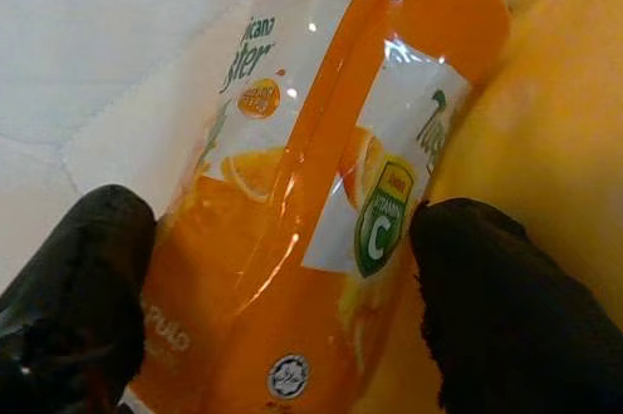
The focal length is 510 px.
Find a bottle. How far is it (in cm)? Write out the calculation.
Position in the image: (378, 24)
Opposite edges: (214, 116), (419, 198)
Apparent size = sqrt((419 - 214)**2 + (198 - 116)**2) = 221 px
Real size ~ 4.1 cm
Depth = focal length * real size / apparent size = 510 * 4.1 / 221 = 9.5 cm
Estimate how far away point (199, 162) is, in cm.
9.6
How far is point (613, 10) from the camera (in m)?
0.09
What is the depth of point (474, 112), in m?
0.10
